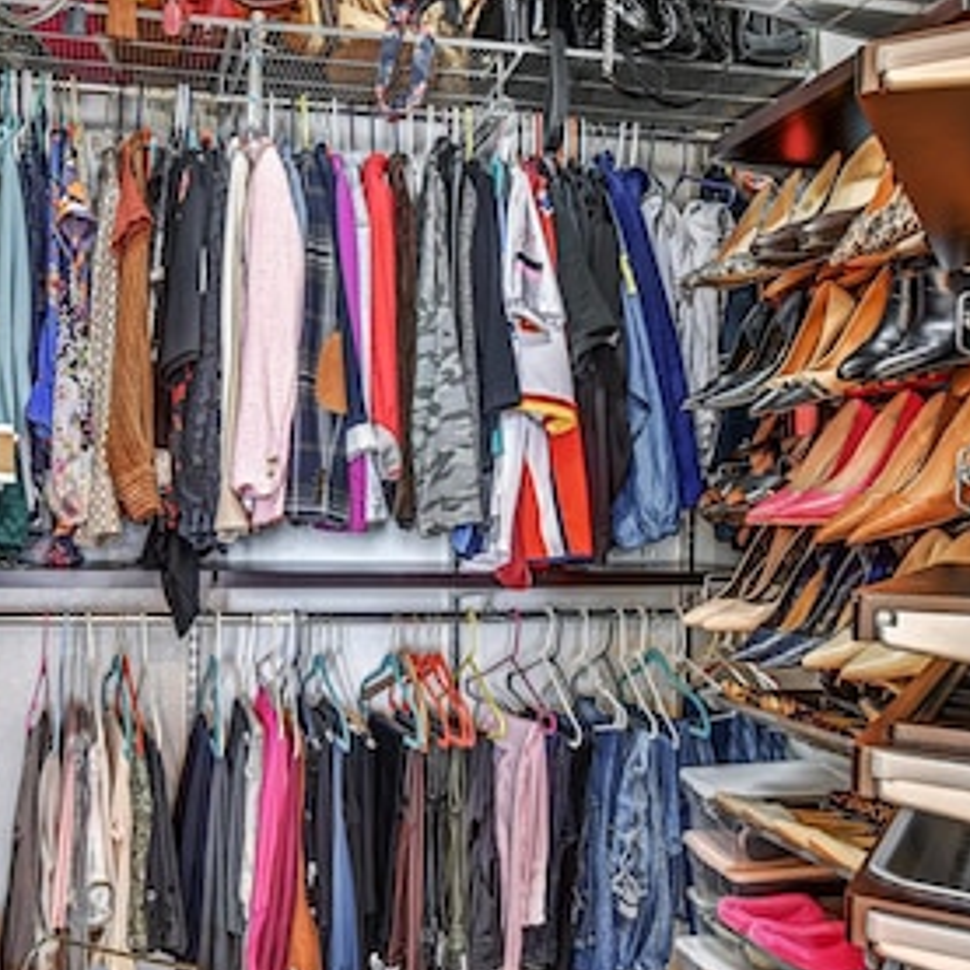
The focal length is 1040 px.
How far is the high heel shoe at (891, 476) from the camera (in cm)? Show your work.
Edges: (952, 396), (833, 542)
True size across the view ≈ 27.7 cm
Apparent size = √((952 − 833)² + (542 − 396)²) = 188 px
Depth = focal length × true size ÷ apparent size = 1040 × 27.7 ÷ 188 = 153.2 cm
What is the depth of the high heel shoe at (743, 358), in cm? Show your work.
Edges: (792, 291), (719, 411)
True size across the view ≈ 26.7 cm
Apparent size = √((792 − 719)² + (411 − 291)²) = 140 px
Depth = focal length × true size ÷ apparent size = 1040 × 26.7 ÷ 140 = 198.3 cm
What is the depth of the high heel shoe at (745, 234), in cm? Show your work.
Edges: (770, 175), (730, 287)
True size across the view ≈ 21.3 cm
Apparent size = √((770 − 730)² + (287 − 175)²) = 119 px
Depth = focal length × true size ÷ apparent size = 1040 × 21.3 ÷ 119 = 186.2 cm
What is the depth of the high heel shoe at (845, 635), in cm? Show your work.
Edges: (946, 532), (829, 673)
True size across the view ≈ 26.6 cm
Apparent size = √((946 − 829)² + (673 − 532)²) = 183 px
Depth = focal length × true size ÷ apparent size = 1040 × 26.6 ÷ 183 = 151.2 cm
